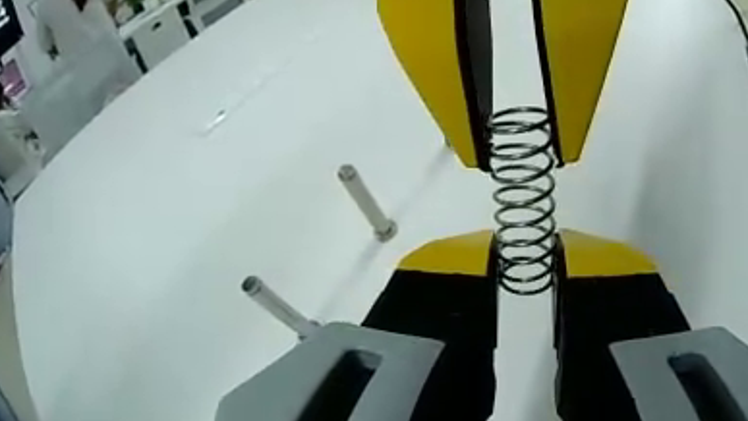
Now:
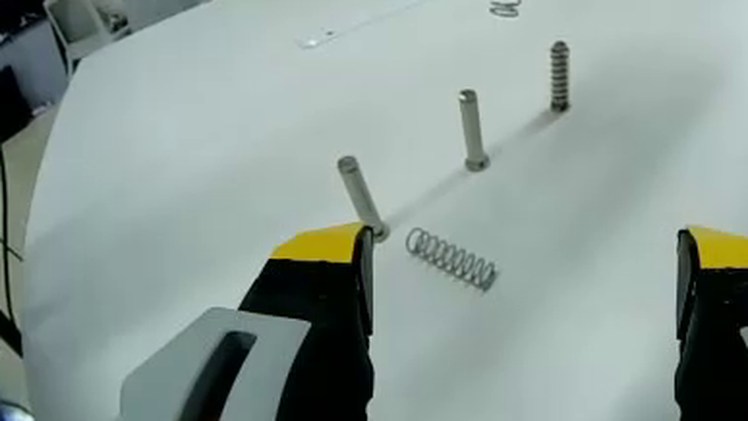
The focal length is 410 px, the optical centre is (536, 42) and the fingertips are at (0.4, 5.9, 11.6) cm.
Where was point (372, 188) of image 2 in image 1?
[288, 294]
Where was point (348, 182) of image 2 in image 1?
[260, 300]
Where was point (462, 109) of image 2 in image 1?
[347, 186]
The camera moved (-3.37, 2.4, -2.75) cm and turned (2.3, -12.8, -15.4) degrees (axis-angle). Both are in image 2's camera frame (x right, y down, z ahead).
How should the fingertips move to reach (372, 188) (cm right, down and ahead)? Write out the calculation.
Same point in image 1: (288, 294)
Lens distortion: too large to triangulate
Depth by eye: about 25.2 cm
Right of the camera: about -11.2 cm
Down from the camera: about 10.0 cm
From the fingertips = (right, down, depth) - fingertips = (-11.2, 10.0, 25.2) - (0.4, 5.9, 11.6) = (-11.6, 4.1, 13.6) cm
Between the fingers? no
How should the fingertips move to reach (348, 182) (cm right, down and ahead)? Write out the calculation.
Same point in image 1: (260, 300)
Lens distortion: too large to triangulate
Depth by eye: about 19.0 cm
Right of the camera: about -9.8 cm
Down from the camera: about 7.3 cm
From the fingertips = (right, down, depth) - fingertips = (-9.8, 7.3, 19.0) - (0.4, 5.9, 11.6) = (-10.2, 1.4, 7.4) cm
Between the fingers? no
